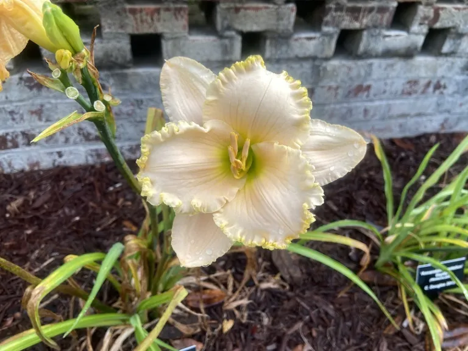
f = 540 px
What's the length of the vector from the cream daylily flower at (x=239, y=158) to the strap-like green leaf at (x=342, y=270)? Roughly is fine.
The distance is about 6 inches.
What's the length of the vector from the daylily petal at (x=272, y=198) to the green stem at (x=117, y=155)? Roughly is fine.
The distance is about 4 inches.
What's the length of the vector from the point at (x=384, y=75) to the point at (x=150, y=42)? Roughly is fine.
The distance is about 11 inches.
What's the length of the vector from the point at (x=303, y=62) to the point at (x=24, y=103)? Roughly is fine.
The distance is about 12 inches.
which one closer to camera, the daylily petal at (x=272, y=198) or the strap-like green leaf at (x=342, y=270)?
The daylily petal sits closer.
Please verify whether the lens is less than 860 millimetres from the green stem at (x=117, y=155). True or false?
true
